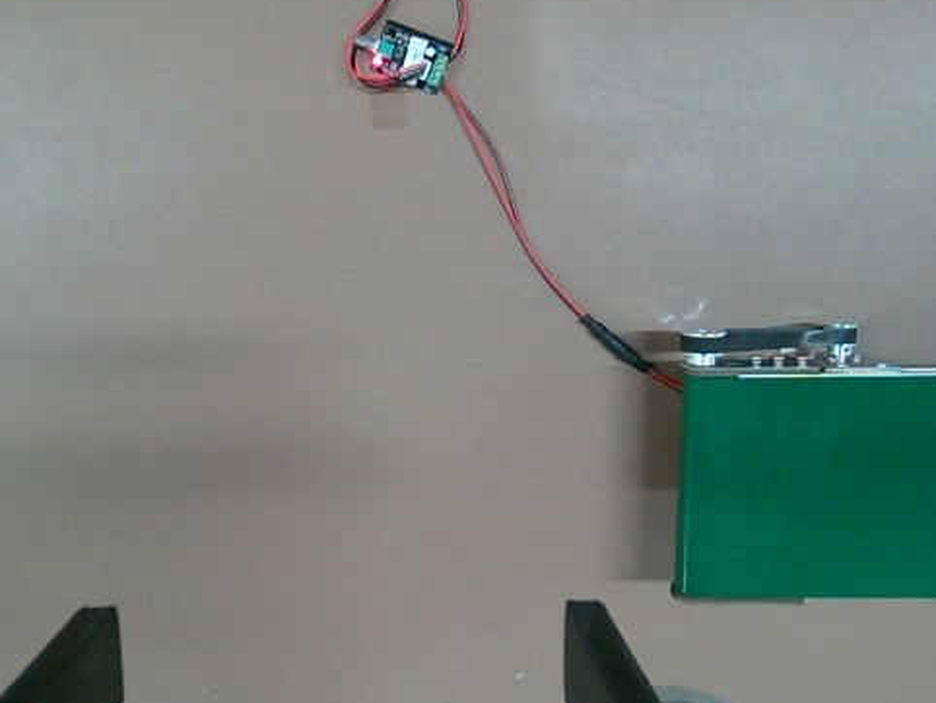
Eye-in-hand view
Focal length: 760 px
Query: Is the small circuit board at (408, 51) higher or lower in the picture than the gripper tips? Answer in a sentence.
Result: The small circuit board at (408, 51) is higher in the picture.
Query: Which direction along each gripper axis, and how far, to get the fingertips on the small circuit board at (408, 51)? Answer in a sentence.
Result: You'd move 1.9 cm to the right, 22.4 cm up and 36.4 cm forward.
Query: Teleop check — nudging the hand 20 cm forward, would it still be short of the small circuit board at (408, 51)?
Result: Yes.
